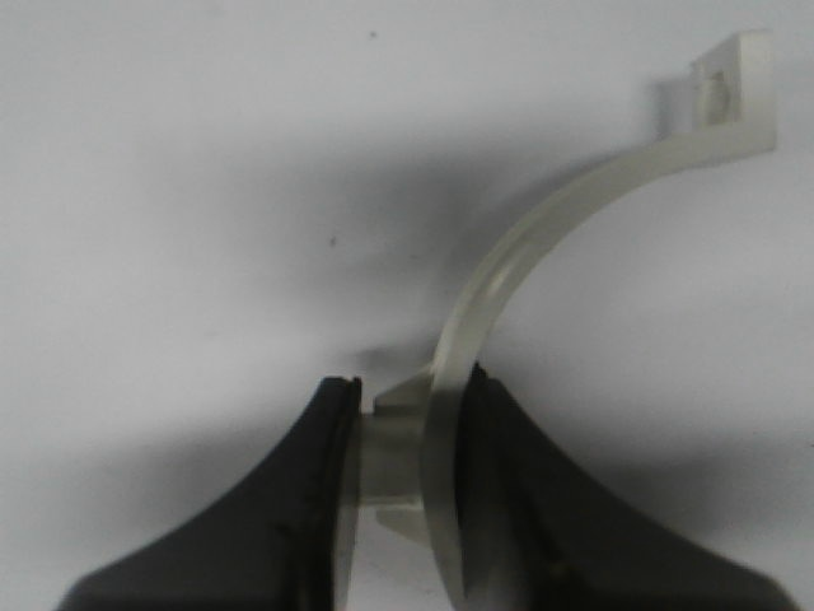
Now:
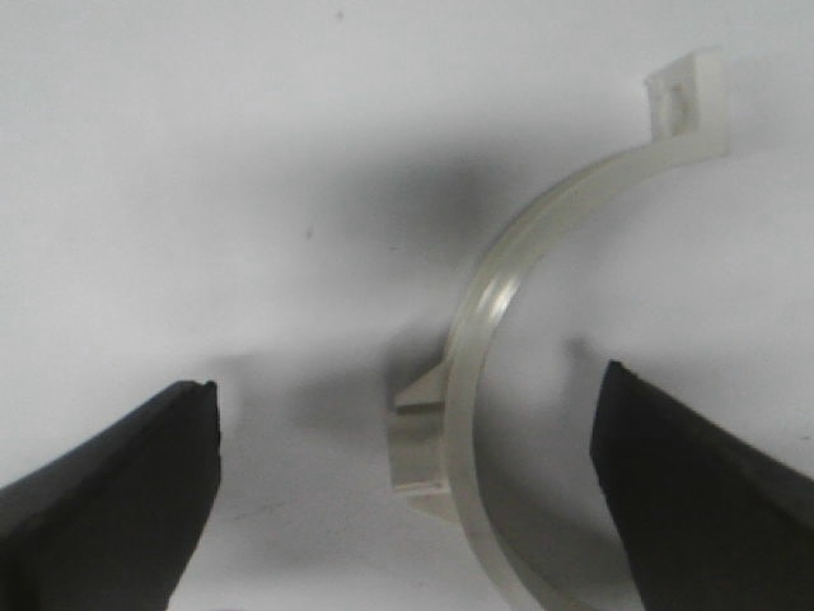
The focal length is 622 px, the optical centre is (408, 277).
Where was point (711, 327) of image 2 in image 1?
[717, 330]
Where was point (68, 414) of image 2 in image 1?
[90, 413]
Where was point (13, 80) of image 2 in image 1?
[38, 85]
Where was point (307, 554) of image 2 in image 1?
hidden
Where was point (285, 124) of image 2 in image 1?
[306, 130]
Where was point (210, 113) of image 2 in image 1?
[233, 119]
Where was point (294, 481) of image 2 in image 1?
hidden
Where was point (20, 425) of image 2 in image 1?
[43, 424]
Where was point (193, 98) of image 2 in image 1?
[216, 104]
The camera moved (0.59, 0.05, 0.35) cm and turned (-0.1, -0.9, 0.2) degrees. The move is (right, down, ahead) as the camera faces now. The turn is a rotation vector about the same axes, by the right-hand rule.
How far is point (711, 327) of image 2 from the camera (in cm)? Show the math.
In image 1: (717, 330)
Lens distortion: small
Corrected for the turn = (717, 330) rotated by (0.1, 0.9, -0.2) degrees = (729, 328)
Shift in x = 729 - 711 = 18 px
Pixels from centre = 729 - 408 = 321 px
Depth = (focal length * move right - pixels from centre * move ahead) / shift = (622 * 0.59 - 321 * 0.35) / 18 = (366.98 - 112.35) / 18 = 254.63 / 18 = 14.1 cm
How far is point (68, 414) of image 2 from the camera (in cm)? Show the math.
In image 1: (90, 413)
Lens distortion: small
Corrected for the turn = (90, 413) rotated by (0.1, 0.9, -0.2) degrees = (103, 412)
Shift in x = 103 - 68 = 35 px
Pixels from centre = 103 - 408 = -305 px
Depth = (focal length * move right - pixels from centre * move ahead) / shift = (622 * 0.59 - (-305) * 0.35) / 35 = (366.98 - (-106.75)) / 35 = 473.73 / 35 = 13.5 cm
